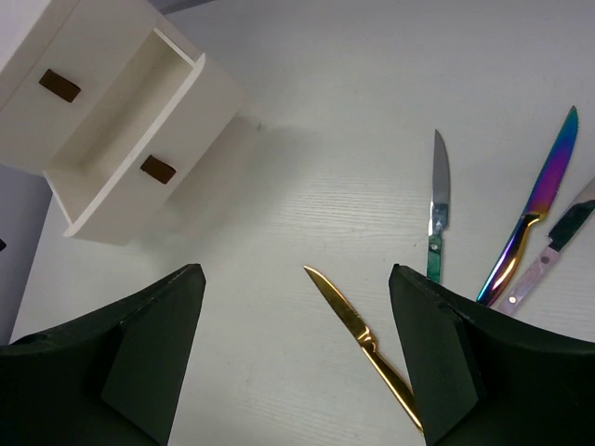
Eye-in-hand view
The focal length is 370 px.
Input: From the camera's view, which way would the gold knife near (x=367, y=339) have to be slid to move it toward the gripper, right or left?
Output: left
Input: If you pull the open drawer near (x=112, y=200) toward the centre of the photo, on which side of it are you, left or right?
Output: right
